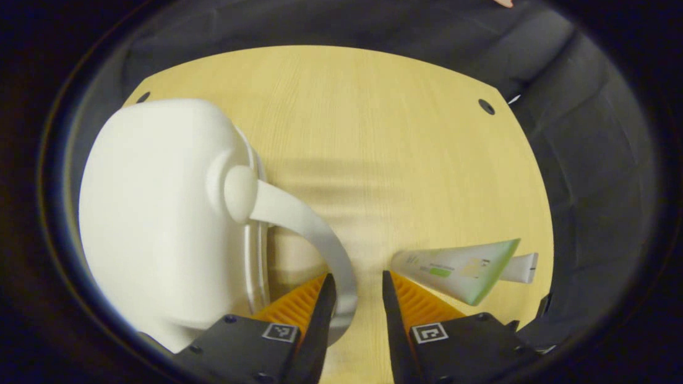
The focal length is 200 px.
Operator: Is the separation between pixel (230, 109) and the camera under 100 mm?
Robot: no
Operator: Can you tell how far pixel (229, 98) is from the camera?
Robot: 296 mm
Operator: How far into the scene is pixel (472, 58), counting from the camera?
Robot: 474 mm
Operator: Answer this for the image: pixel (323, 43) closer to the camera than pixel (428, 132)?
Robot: no
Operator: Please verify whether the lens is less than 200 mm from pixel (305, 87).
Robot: no
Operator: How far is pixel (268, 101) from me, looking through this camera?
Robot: 309 mm
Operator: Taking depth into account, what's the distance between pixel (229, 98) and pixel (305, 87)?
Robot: 155 mm
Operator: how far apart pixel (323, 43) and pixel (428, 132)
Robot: 619 mm
